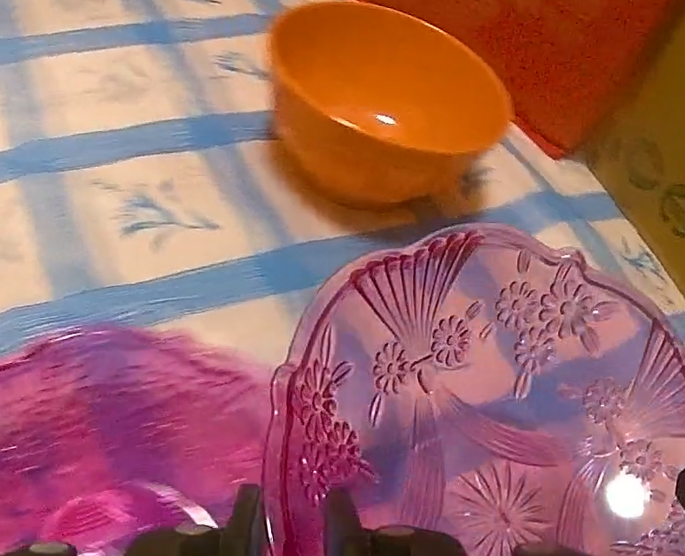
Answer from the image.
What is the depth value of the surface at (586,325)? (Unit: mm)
The surface at (586,325) sits about 226 mm away.
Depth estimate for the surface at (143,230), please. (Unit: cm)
Close to 34.1 cm.
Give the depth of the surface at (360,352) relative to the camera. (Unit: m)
It's about 0.194 m away.
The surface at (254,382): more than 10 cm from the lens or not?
yes
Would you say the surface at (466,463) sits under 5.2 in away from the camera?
no
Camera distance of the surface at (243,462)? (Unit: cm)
26.2 cm.
